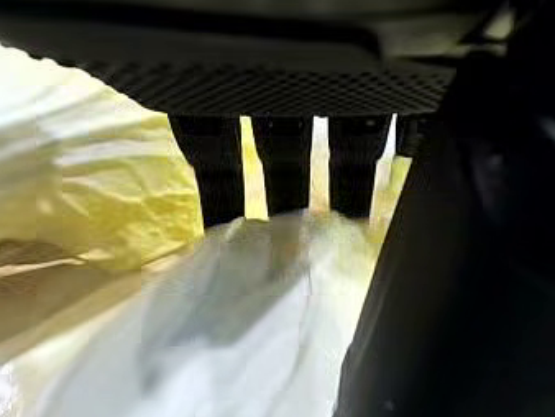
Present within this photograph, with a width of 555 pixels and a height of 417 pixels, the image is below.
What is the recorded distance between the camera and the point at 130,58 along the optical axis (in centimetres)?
6.9

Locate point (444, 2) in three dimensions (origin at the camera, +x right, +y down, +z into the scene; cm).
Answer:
(1.7, -2.0, 5.0)

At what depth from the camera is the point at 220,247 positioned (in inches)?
4.48

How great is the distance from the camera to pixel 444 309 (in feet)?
0.16

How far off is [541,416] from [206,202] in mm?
110

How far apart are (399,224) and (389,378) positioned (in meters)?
0.02

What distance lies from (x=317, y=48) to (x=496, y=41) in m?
0.02

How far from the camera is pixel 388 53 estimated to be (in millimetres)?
60

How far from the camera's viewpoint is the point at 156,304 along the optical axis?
97mm

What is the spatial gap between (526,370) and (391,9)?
38 mm

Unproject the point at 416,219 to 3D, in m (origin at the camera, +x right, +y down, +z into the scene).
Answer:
(0.015, 0.001, 0.054)

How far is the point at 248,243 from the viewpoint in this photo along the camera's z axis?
11.5cm

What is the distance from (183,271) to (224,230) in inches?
0.76

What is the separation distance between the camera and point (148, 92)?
3.27 inches

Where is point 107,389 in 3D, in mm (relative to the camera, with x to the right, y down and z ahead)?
(-28, 31, 85)

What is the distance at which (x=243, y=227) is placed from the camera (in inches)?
4.82

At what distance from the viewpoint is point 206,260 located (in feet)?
0.36
